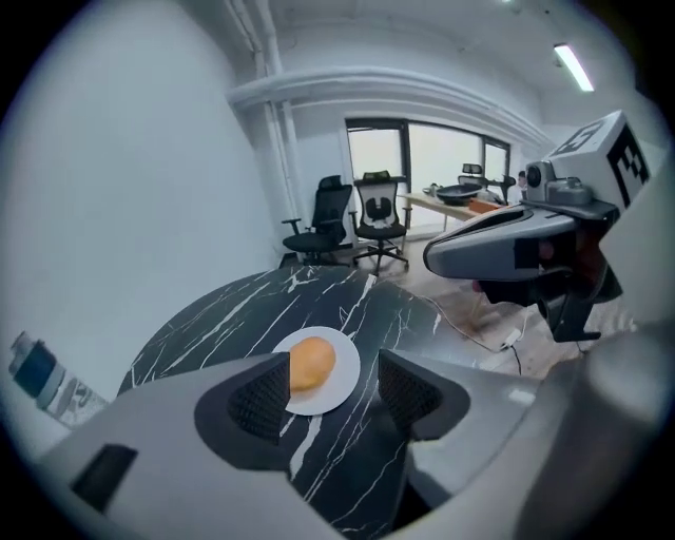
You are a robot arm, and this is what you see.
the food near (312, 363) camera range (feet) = 0.6
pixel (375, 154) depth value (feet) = 6.4
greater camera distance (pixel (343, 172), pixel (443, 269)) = pixel (343, 172)
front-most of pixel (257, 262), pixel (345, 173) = pixel (257, 262)
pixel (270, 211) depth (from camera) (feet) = 6.5
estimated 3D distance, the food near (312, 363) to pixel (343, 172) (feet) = 7.3
